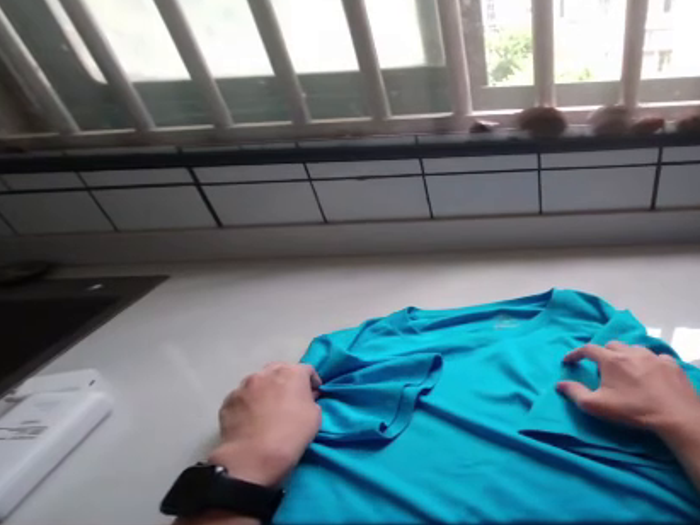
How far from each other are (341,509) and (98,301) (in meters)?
0.632

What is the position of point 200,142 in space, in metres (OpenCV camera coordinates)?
(-0.168, -0.188, 0.790)

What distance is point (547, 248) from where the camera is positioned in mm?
742

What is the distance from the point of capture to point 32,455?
18.08 inches

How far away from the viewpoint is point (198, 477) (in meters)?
0.336

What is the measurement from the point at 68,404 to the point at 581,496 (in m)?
0.439

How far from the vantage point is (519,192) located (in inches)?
27.62

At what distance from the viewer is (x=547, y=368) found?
448 millimetres

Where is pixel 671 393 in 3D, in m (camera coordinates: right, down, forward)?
(0.229, 0.121, 0.332)

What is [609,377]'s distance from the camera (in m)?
0.367

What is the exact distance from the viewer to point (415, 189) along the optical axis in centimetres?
74.4

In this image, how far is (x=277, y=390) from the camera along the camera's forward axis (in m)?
0.402

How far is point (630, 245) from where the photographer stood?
2.321ft

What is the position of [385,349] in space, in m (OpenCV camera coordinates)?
(0.034, 0.111, 0.525)
